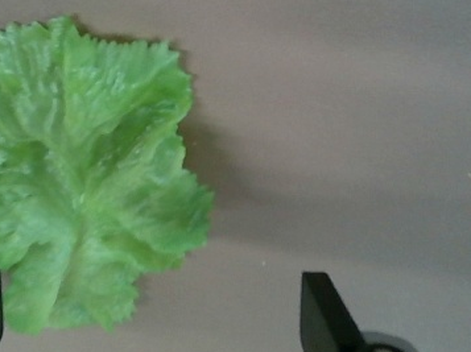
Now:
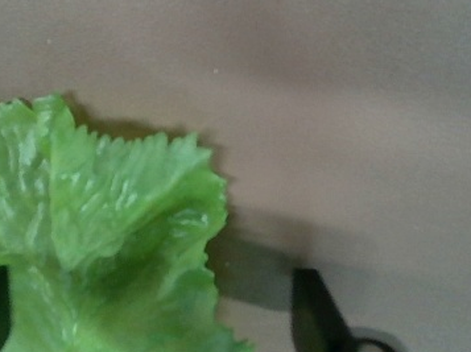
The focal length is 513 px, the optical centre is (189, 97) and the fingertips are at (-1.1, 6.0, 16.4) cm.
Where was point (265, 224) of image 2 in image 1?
[221, 110]
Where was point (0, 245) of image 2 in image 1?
[25, 133]
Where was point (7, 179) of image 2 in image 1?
[29, 82]
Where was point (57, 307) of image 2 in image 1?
[68, 184]
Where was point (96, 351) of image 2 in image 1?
[99, 215]
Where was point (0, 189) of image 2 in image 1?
[24, 89]
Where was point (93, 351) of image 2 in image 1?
[96, 216]
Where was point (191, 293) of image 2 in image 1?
[167, 153]
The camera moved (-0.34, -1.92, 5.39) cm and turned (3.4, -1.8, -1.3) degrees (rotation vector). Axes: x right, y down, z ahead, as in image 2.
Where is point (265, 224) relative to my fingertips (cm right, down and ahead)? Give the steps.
Same point in image 1: (221, 110)
Lens distortion: small
With the camera's turn undone = (221, 110) rotated by (-3.4, 1.8, 1.3) degrees = (237, 142)
Shift in y = 142 − 224 = -82 px
Pixels from centre = 142 − 97 = 45 px
Depth = (focal length × move down − pixels from centre × move ahead) ÷ shift = (513 × (-1.92) − 45 × 5.39) ÷ (-82) = (-984.96 − 242.55) ÷ (-82) = -1227.51 ÷ (-82) = 15.0 cm
Right of the camera = (x − centre x) × depth ÷ focal length = (265 − 189) × 15.0 ÷ 513 = 2.2 cm
Down from the camera = (y − centre y) × depth ÷ focal length = (224 − 97) × 15.0 ÷ 513 = 3.7 cm
From the fingertips = (right, down, depth) − fingertips = (2.2, 3.7, 15.0) − (-1.1, 6.0, 16.4) = (3.3, -2.3, -1.4) cm
Would the fingertips close on that exact spot? no
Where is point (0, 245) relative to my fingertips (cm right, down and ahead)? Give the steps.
Same point in image 1: (25, 133)
Lens distortion: small
With the camera's turn undone = (25, 133) rotated by (-3.4, 1.8, 1.3) degrees = (41, 160)
Shift in y = 160 − 245 = -85 px
Pixels from centre = 160 − 97 = 63 px
Depth = (focal length × move down − pixels from centre × move ahead) ÷ shift = (513 × (-1.92) − 63 × 5.39) ÷ (-85) = (-984.96 − 339.57) ÷ (-85) = -1324.53 ÷ (-85) = 15.6 cm
Right of the camera = (x − centre x) × depth ÷ focal length = (0 − 189) × 15.6 ÷ 513 = -5.7 cm
Down from the camera = (y − centre y) × depth ÷ focal length = (245 − 97) × 15.6 ÷ 513 = 4.5 cm
From the fingertips = (right, down, depth) − fingertips = (-5.7, 4.5, 15.6) − (-1.1, 6.0, 16.4) = (-4.6, -1.5, -0.8) cm
Would the fingertips close on that exact spot? maybe
